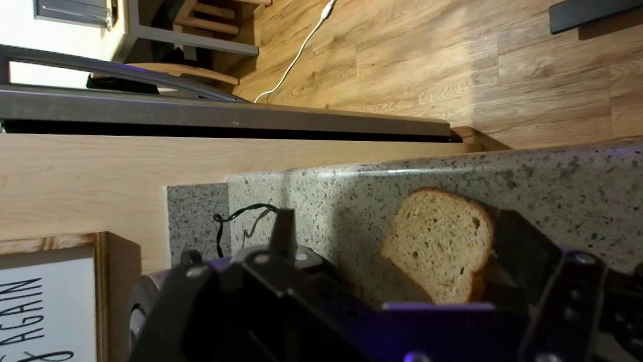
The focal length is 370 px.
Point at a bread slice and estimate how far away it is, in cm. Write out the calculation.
Pixel: (438, 242)
Edges: (424, 291), (456, 194)
Apparent size = √((456 − 424)² + (291 − 194)²) = 102 px
True size ≈ 8.0 cm
Distance from the camera = focal length × true size / apparent size = 370 × 8.0 / 102 = 29.0 cm
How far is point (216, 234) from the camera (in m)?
0.629
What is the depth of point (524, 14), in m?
1.047
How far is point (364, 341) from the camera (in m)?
0.074
